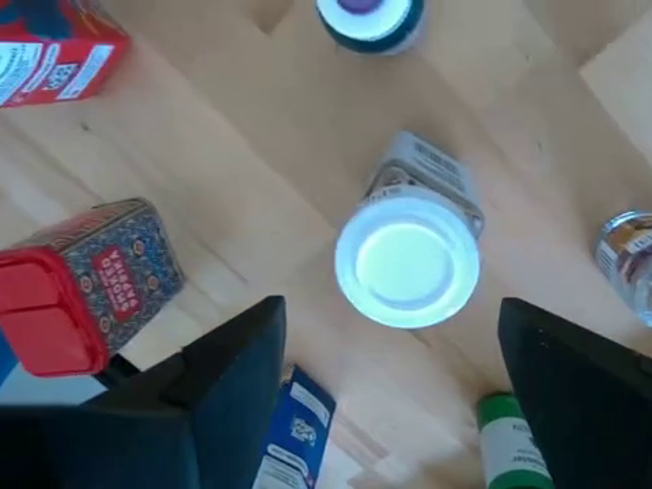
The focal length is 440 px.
Which direction, left or right, would a camera pan that heads away from the red-lidded container located at (83, 280)?
Right
Once the photo is flipped left to right, which side of the frame holds the red-lidded container located at (83, 280), right or left?
Right
